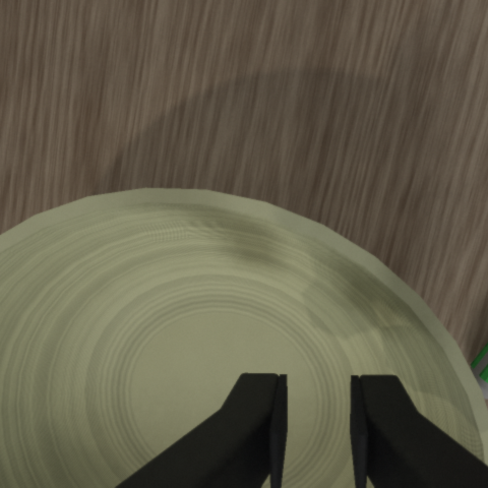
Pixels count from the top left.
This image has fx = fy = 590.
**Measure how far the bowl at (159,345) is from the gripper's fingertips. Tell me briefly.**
Straight-line range from the fingertips to the bowl: 5.8 cm.

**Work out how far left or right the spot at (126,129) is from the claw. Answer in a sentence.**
The left/right displacement of the spot at (126,129) relative to the tool tip is 5.5 cm left.

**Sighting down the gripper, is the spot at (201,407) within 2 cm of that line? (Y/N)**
N.

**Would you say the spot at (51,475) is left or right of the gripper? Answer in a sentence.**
To reach the spot at (51,475), the hand has to go left.

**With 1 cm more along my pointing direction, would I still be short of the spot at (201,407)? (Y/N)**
Y.

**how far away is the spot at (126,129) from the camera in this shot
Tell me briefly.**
The depth at the spot at (126,129) is 16.7 cm.

